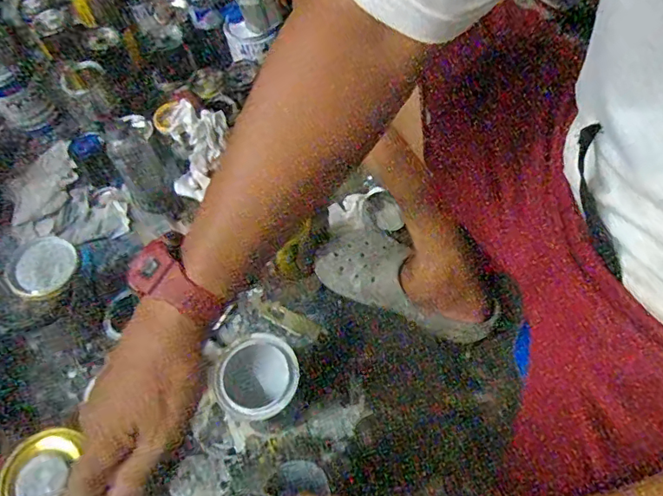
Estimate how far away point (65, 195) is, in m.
0.870
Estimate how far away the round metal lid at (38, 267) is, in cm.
68.9
